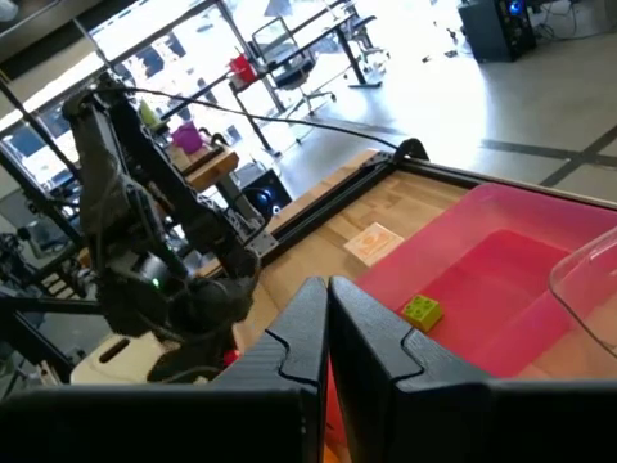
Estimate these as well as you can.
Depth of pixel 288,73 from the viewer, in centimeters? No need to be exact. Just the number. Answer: 435
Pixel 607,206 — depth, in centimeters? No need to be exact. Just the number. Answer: 48
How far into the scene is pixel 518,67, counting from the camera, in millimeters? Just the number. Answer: 3381
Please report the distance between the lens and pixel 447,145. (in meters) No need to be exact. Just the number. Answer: 2.92
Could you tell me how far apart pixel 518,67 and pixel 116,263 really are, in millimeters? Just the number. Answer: 3765
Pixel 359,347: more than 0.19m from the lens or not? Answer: No
